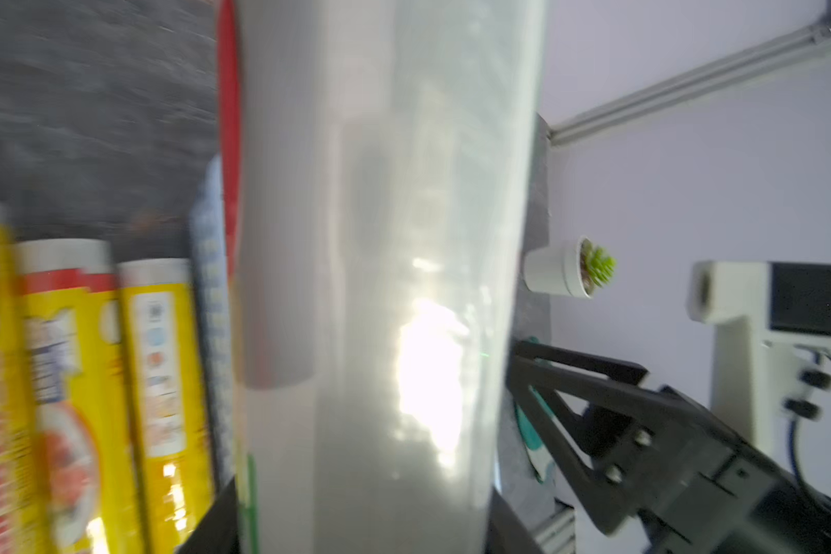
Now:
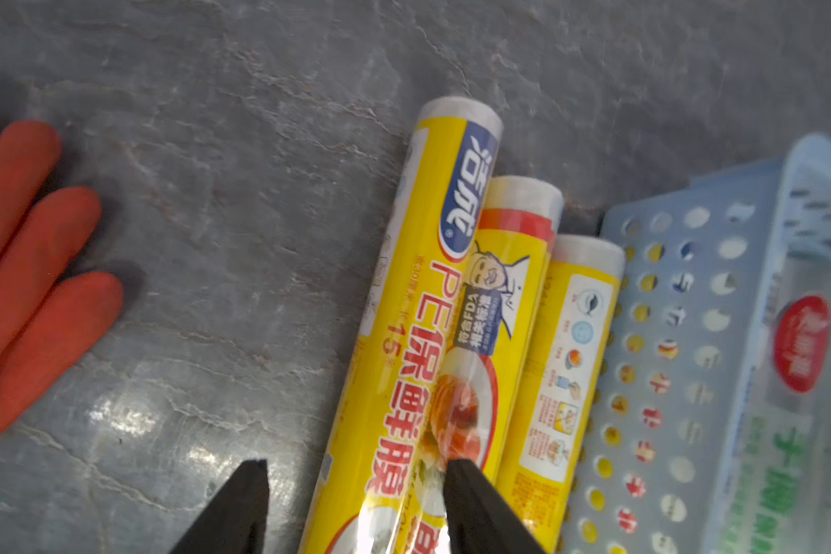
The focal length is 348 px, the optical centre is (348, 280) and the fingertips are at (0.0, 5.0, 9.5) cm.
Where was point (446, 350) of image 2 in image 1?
[23, 415]
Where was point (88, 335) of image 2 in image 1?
out of view
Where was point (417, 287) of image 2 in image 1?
out of view
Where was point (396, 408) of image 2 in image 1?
out of view
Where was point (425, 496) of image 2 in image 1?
[59, 535]
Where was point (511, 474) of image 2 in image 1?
[147, 465]
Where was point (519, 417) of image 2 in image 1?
[137, 421]
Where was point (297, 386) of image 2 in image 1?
out of view
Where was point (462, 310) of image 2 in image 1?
[26, 374]
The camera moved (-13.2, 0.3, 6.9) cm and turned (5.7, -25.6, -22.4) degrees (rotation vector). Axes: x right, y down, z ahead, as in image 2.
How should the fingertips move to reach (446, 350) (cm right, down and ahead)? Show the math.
Match in image 1: (23, 415)
Lens distortion: small
Corrected for the turn = (23, 415) rotated by (-5.7, 25.6, 22.4) degrees = (208, 337)
Parallax in x = 208 - 446 = -238 px
Pixels from centre = 208 - 348 = -140 px
Depth = (focal length × move right - pixels from centre × move ahead) / parallax = (348 × (-13.2) - (-140) × 6.9) / (-238) = (-4593.6 - (-966)) / (-238) = -3627.6 / (-238) = 15.2 cm
Right of the camera ≈ 4.3 cm
Down from the camera ≈ 2.9 cm
From the fingertips = (right, down, depth) - fingertips = (4.3, 2.9, 15.2) - (0.0, 5.0, 9.5) = (4.3, -2.1, 5.7) cm
Would closing now pinch that exact spot? no
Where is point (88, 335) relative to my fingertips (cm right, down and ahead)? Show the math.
Match in image 1: out of view, so can't triangulate
Depth ≈ 13.8 cm
Right of the camera ≈ -10.4 cm
Down from the camera ≈ 2.0 cm
From the fingertips = (right, down, depth) - fingertips = (-10.4, 2.0, 13.8) - (0.0, 5.0, 9.5) = (-10.4, -3.0, 4.3) cm
Would closing now pinch that exact spot? no
